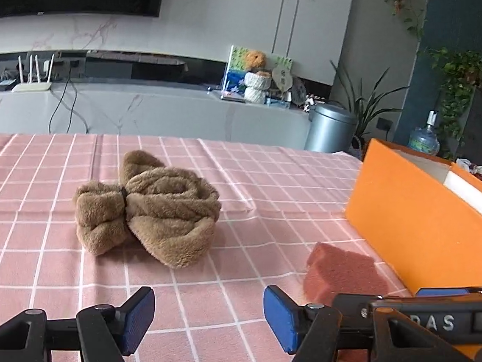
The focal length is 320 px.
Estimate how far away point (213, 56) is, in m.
1.592
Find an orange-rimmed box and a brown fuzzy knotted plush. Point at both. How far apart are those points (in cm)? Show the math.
Orange-rimmed box: at (434, 222), depth ≈ 25.7 cm
Brown fuzzy knotted plush: at (170, 209), depth ≈ 25.5 cm
Difference across the image ≈ 25.7 cm
Depth difference = 25.7 − 25.5 = 0.2 cm
Total distance = √(difference across the image² + depth difference²) = √(25.7² + 0.2²) = 25.7 cm
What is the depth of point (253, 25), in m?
1.528
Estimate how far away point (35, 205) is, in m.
0.310
